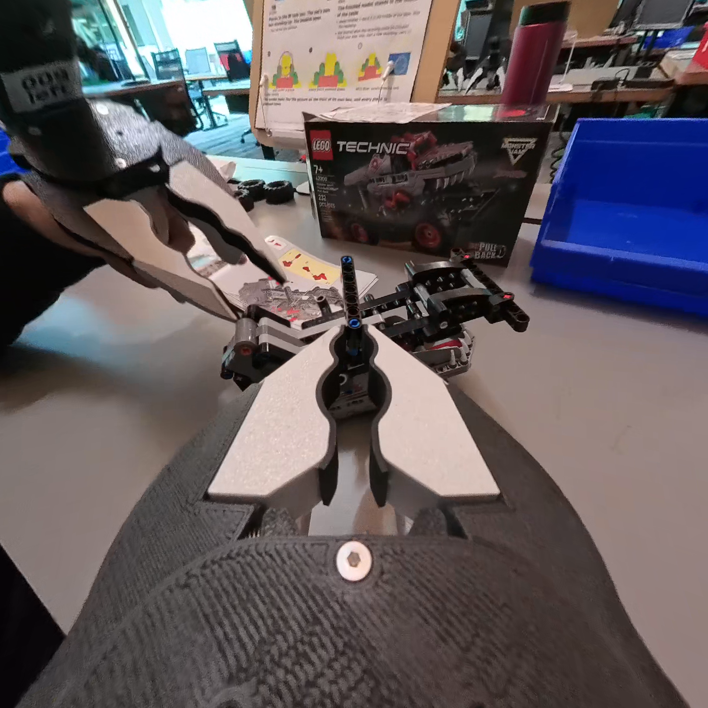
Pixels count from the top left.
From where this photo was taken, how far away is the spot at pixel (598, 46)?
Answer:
The depth is 100.0 inches.
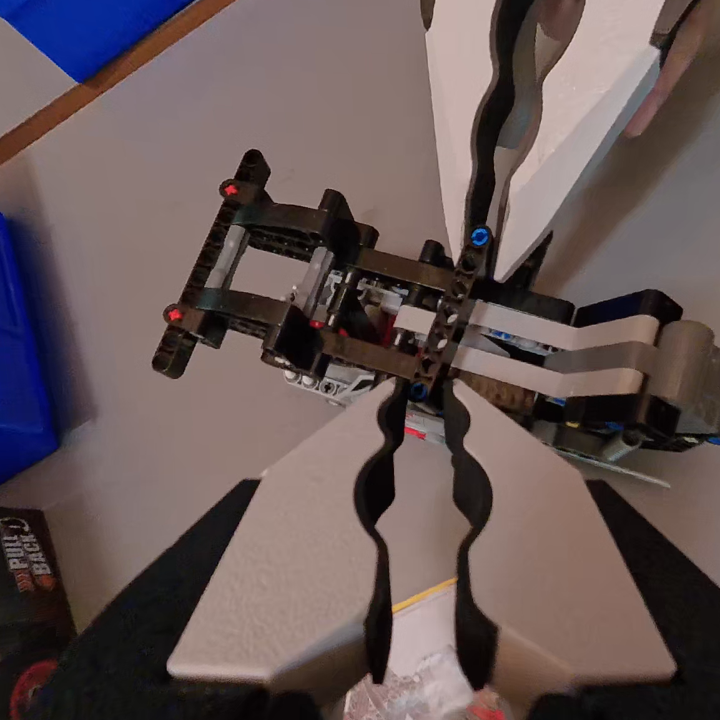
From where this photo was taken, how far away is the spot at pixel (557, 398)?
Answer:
The depth is 5.9 inches.
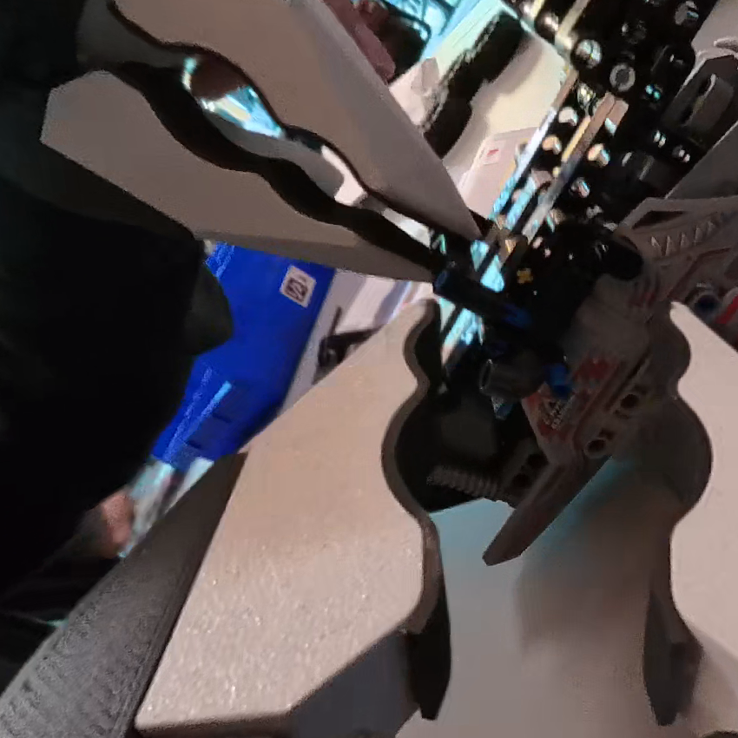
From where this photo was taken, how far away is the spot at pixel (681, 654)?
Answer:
The depth is 2.6 inches.
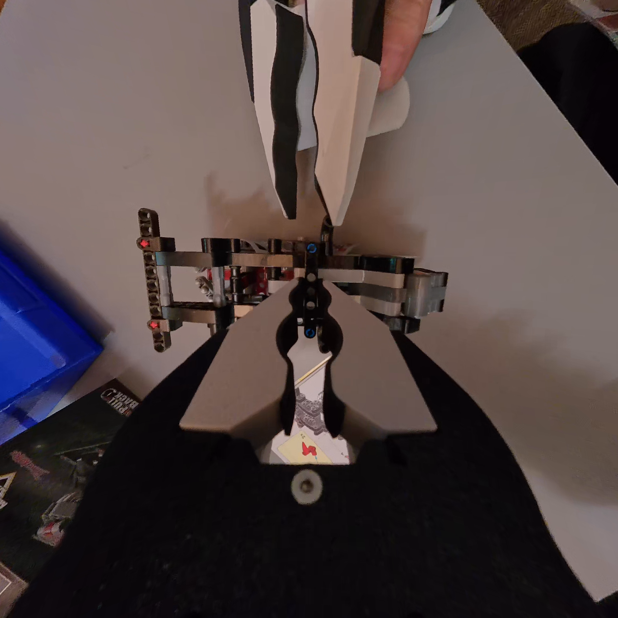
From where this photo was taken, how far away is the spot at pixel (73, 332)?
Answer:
The depth is 9.8 inches.
